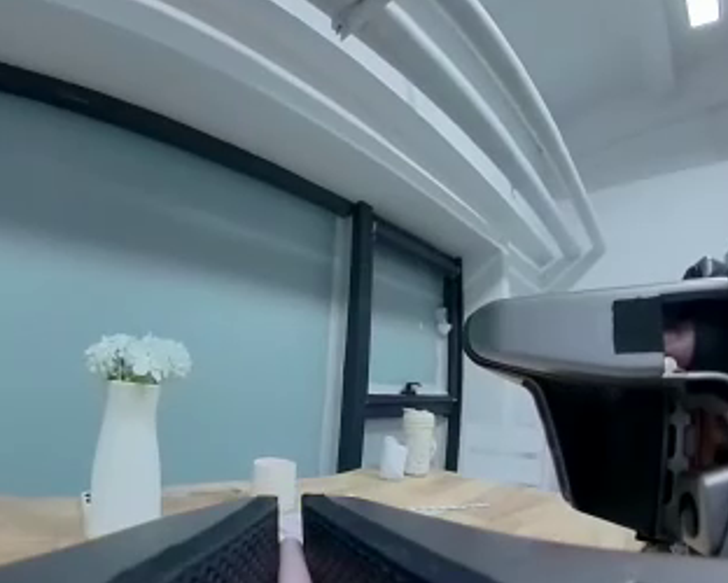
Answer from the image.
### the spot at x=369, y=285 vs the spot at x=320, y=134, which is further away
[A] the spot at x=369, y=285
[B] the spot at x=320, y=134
A

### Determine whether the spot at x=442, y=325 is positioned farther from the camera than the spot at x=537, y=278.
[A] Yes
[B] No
B

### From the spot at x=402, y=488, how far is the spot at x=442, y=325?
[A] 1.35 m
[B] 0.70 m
A

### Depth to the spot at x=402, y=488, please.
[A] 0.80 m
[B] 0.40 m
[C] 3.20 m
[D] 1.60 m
A

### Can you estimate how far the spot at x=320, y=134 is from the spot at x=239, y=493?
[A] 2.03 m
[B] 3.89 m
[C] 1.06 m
C

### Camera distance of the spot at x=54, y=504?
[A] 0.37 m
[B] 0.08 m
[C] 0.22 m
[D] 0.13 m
A

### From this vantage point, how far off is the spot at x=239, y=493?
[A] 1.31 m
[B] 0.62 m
B

